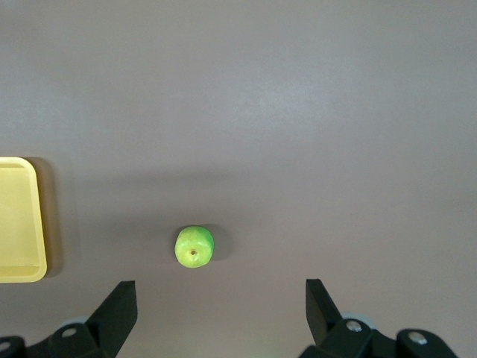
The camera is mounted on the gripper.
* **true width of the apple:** 8 centimetres
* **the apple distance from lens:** 56 centimetres
